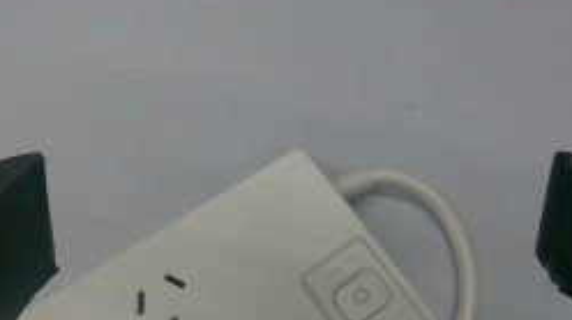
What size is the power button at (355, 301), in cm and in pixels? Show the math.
Real size ≈ 1.8 cm
Endpoints: (341, 313), (380, 281)
Apparent size = √((380 - 341)² + (313 - 281)²) = 50 px
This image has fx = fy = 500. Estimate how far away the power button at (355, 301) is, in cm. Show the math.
Distance = focal length × real size / apparent size = 500 × 1.8 / 50 = 18.0 cm
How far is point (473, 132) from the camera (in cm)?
23.1
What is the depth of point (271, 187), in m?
0.194
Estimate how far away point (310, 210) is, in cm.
18.9
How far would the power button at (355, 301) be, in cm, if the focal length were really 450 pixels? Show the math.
Distance = focal length × real size / apparent size = 450 × 1.8 / 50 = 16.2 cm
